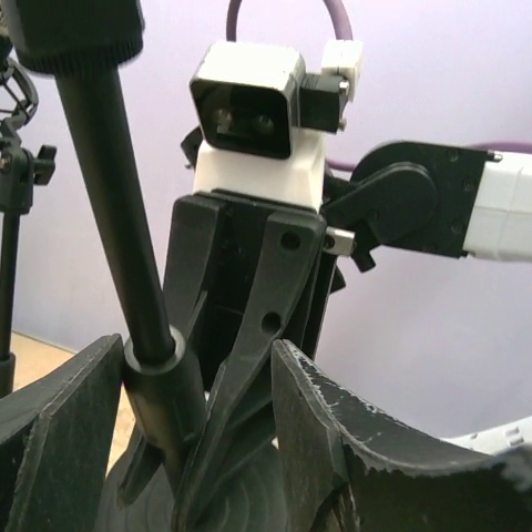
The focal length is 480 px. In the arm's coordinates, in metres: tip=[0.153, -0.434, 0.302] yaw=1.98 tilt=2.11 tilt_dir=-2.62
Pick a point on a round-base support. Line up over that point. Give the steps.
Round-base support: at (247, 510)
Spot straight below the gripper: (187, 392)
Offset right in the image: about 0.041 m
Offset up in the image: about 0.047 m (as if seen from straight overhead; perspective puts the point's pixel below the landing spot)
Image right, in the arm's axes = (cos(yaw), sin(yaw)) = (cos(1.98), sin(1.98)) = (-0.398, 0.917)
Image up, in the arm's axes = (-sin(yaw), cos(yaw)) = (-0.917, -0.398)
Move = offset right * image right + offset up * image up = 0.041 * (-0.398, 0.917) + 0.047 * (-0.917, -0.398) = (-0.059, 0.019) m
New position = tip + move = (0.153, -0.434) + (-0.059, 0.019) = (0.094, -0.415) m
Length of the move = sqrt((-0.059)^2 + 0.019^2) = 0.062 m
Lined up before the move (within 0.02 m)? 0.062 >= 0.02, so no
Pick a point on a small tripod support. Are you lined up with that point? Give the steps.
Small tripod support: at (26, 171)
Spot straight below the gripper: (187, 392)
Offset right in the image: about -0.117 m
Offset up in the image: about 0.167 m
Image right, in the arm's axes = (cos(yaw), sin(yaw)) = (cos(1.98), sin(1.98)) = (-0.398, 0.917)
Image up, in the arm's axes = (-sin(yaw), cos(yaw)) = (-0.917, -0.398)
Move = offset right * image right + offset up * image up = -0.117 * (-0.398, 0.917) + 0.167 * (-0.917, -0.398) = (-0.107, -0.174) m
New position = tip + move = (0.153, -0.434) + (-0.107, -0.174) = (0.046, -0.608) m
Length of the move = sqrt((-0.107)^2 + (-0.174)^2) = 0.204 m
Lined up (within 0.02 m)? 0.204 >= 0.02, so no
